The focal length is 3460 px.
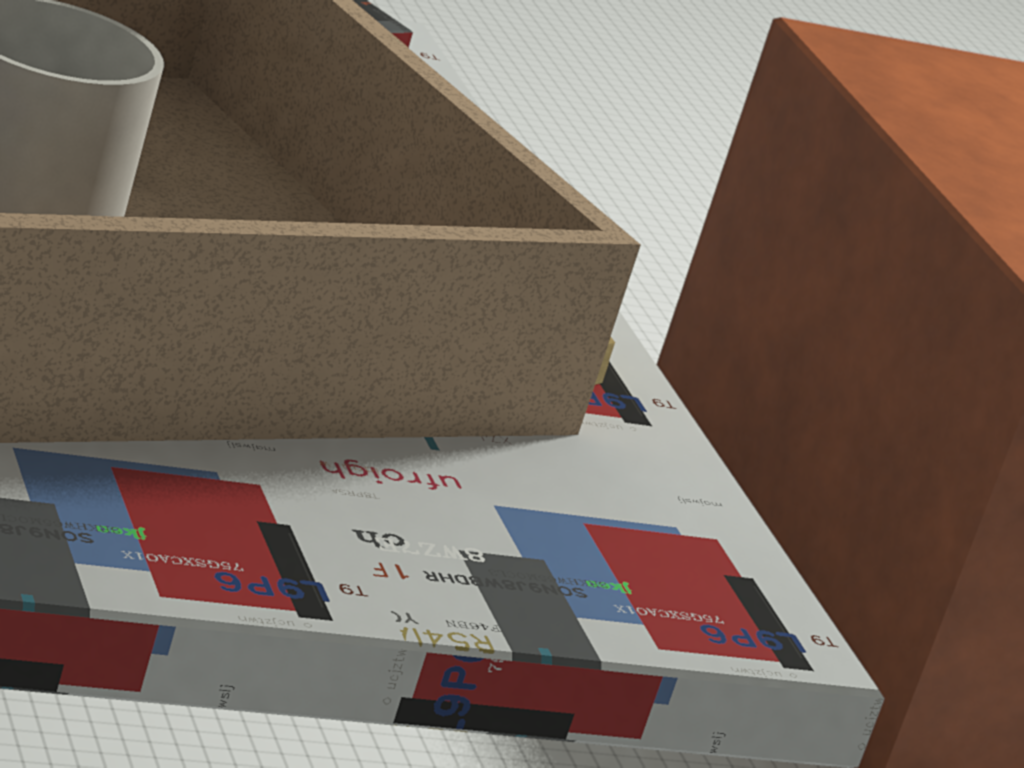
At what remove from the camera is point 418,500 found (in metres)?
1.130

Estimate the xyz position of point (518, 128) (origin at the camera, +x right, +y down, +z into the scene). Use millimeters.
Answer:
(6, -255, 3447)

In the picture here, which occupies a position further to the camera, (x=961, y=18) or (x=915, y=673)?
(x=961, y=18)

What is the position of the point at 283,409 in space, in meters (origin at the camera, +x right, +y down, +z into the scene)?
(-0.075, 0.008, 1.136)

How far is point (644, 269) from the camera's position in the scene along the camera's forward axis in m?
3.199

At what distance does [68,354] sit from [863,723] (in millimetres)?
278

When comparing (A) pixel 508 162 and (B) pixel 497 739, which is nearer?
(A) pixel 508 162

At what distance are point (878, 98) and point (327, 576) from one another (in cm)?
158.1

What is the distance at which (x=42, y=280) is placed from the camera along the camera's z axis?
106.0 centimetres

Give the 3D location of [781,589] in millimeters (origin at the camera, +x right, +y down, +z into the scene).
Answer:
(89, 68, 1148)

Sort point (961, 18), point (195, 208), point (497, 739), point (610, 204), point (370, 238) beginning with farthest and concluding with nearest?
point (961, 18) > point (610, 204) > point (497, 739) > point (195, 208) > point (370, 238)

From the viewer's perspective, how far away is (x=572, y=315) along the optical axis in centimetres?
118.3

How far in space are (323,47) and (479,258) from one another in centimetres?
21.0

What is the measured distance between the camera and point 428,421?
1.173 meters

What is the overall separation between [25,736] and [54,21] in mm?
1029

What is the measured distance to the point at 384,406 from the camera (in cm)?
115.9

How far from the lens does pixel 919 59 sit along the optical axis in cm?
270.9

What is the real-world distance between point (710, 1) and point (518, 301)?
2904mm

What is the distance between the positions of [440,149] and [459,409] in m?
0.129

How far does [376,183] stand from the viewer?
1.300 m

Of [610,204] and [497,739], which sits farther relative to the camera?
[610,204]

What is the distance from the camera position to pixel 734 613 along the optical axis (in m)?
1.122

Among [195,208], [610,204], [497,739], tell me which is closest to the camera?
[195,208]
